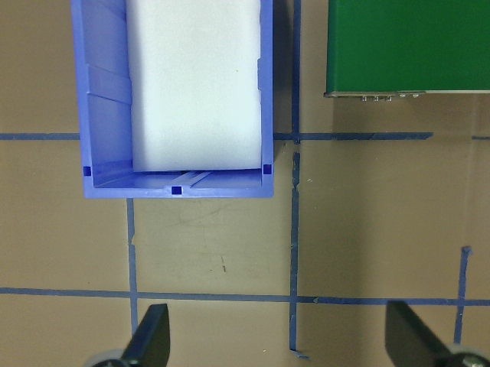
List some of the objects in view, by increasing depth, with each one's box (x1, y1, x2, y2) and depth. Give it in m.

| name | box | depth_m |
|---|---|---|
| blue plastic bin | [71, 0, 273, 198] | 0.399 |
| green box | [325, 0, 490, 96] | 0.403 |
| white foam sheet | [126, 0, 261, 171] | 0.463 |

